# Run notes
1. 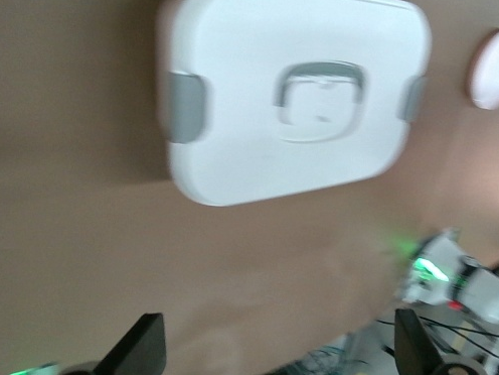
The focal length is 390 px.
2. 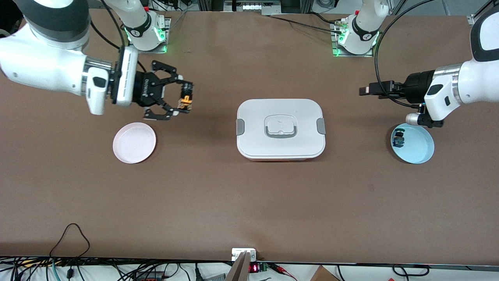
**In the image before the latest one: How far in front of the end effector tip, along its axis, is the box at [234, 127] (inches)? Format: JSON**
{"estimate_in": 9.6}

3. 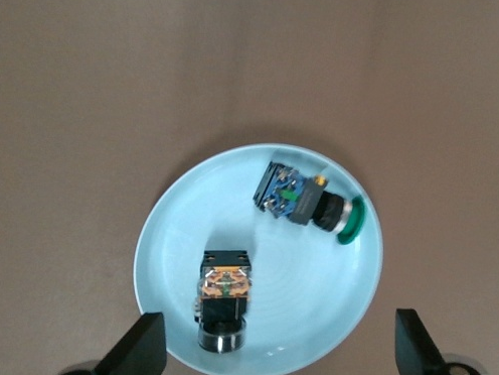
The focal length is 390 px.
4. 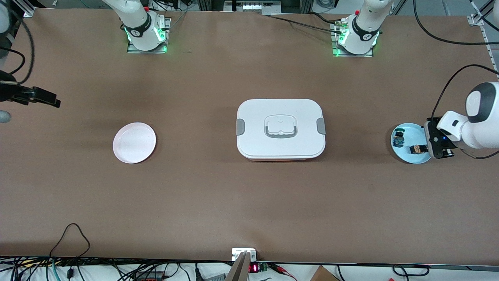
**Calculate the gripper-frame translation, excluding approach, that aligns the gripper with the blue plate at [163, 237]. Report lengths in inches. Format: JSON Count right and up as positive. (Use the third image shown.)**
{"right_in": -3.7, "up_in": 0.1}

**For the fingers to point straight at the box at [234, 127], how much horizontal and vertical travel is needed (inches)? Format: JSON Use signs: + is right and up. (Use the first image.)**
{"right_in": -2.5, "up_in": 3.4}

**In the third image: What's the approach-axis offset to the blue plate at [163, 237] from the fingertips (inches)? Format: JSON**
{"estimate_in": 4.7}

